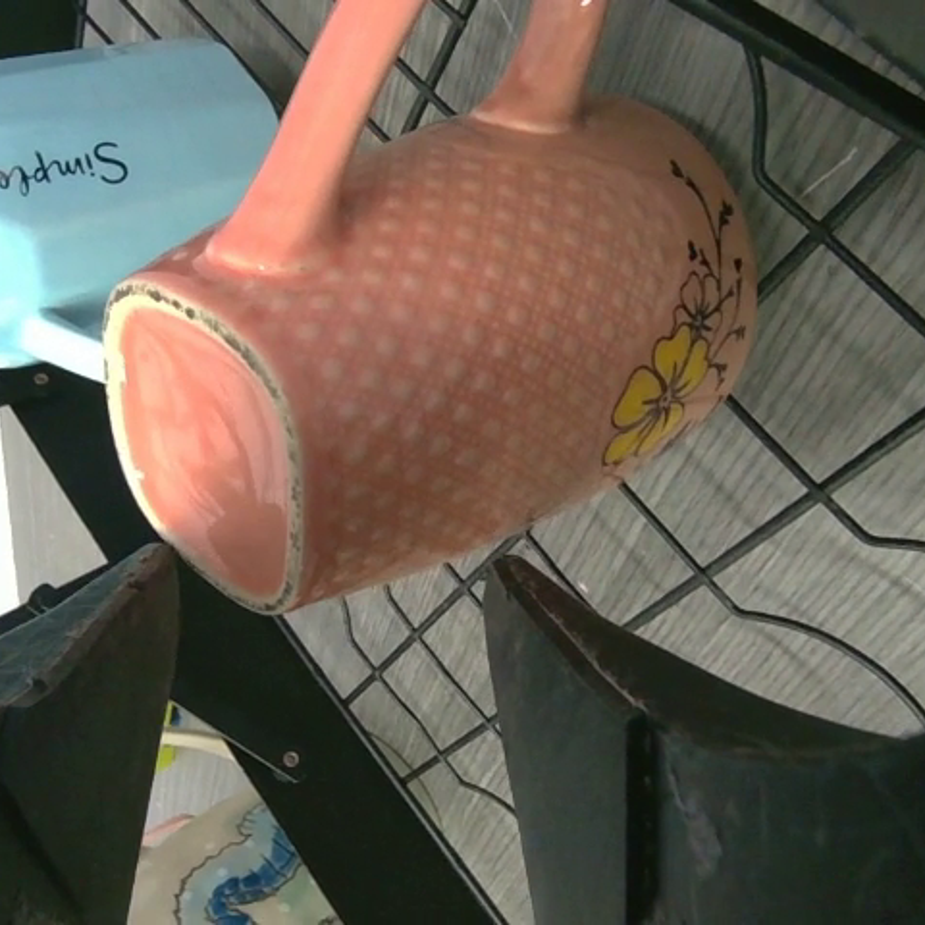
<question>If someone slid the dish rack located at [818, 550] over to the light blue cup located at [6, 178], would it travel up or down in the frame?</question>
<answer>Up.</answer>
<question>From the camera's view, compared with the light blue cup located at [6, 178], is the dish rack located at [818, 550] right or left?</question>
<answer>Right.</answer>
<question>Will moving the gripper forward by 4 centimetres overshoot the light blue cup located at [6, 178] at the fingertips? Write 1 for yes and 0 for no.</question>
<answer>0</answer>
